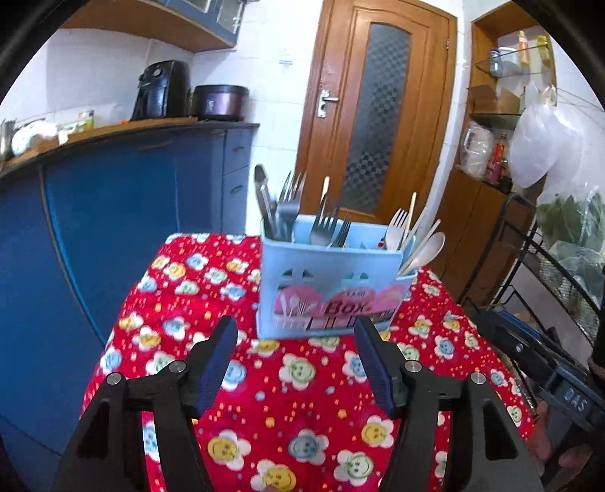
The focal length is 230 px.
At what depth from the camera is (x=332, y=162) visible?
4.285ft

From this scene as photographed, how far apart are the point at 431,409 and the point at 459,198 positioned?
1268 millimetres

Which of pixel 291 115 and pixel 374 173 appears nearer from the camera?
pixel 291 115

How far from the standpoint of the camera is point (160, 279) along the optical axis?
337 millimetres

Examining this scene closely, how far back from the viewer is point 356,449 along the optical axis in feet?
0.540

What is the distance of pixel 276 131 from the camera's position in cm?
125.3

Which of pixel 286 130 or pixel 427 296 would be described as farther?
pixel 286 130

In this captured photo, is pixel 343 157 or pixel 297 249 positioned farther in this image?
pixel 343 157

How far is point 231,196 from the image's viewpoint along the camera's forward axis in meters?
1.214

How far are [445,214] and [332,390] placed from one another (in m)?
1.246

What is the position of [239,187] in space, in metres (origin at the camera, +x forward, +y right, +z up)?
(1.304, -0.343, 0.425)

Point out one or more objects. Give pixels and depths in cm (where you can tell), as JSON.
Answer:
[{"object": "black wire rack", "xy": [549, 273]}, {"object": "wooden door", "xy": [374, 124], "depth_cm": 114.9}, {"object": "red flowered tablecloth", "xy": [287, 393], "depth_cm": 21.4}, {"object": "air fryer", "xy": [161, 90], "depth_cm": 60.8}, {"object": "light blue utensil box", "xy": [328, 279], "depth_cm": 23.1}]

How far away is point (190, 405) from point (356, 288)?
0.207 m

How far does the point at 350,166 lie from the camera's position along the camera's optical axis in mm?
1307

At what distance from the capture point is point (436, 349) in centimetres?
27.6

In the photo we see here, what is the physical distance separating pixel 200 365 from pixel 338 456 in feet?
0.595

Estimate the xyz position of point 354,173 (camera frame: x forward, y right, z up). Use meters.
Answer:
(1.328, 0.347, 0.519)

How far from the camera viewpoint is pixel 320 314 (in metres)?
0.257
